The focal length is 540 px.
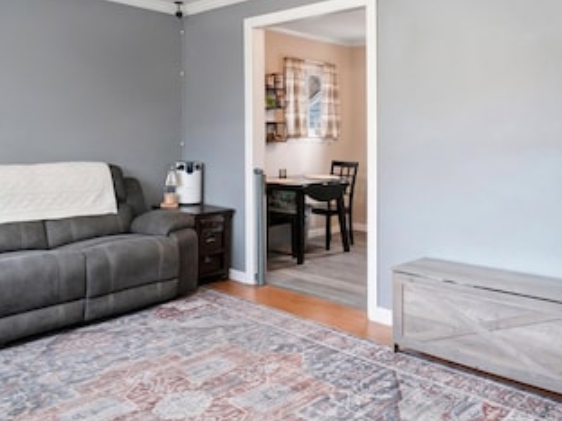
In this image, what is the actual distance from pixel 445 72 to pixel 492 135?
0.51m

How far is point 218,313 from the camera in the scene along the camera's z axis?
392cm

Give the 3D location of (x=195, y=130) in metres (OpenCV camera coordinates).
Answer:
(-0.81, -0.78, 5.09)

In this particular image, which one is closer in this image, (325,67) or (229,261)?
(229,261)

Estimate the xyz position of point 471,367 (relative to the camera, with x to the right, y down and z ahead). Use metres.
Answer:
(1.03, 0.84, 2.98)

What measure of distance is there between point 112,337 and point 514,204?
257 centimetres

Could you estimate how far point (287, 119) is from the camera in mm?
6304

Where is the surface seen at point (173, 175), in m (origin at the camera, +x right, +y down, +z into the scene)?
(-0.99, -0.34, 5.04)

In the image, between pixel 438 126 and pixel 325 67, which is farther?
pixel 325 67

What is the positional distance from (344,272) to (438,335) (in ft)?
6.91

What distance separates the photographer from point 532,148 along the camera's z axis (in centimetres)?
296

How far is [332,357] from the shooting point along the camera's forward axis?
10.4 feet

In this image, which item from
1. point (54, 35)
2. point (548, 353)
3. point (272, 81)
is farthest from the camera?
point (272, 81)

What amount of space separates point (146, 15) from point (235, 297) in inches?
104

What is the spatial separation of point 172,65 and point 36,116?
1.34 metres

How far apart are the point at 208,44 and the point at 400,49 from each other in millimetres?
2070

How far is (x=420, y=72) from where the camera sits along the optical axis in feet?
11.2

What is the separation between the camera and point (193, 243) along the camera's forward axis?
432 centimetres

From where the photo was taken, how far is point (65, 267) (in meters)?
3.53

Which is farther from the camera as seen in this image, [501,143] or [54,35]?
[54,35]

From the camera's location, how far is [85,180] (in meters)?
4.34

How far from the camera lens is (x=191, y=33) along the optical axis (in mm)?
5003

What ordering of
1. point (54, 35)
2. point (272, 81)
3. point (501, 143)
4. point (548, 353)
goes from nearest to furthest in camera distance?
point (548, 353), point (501, 143), point (54, 35), point (272, 81)
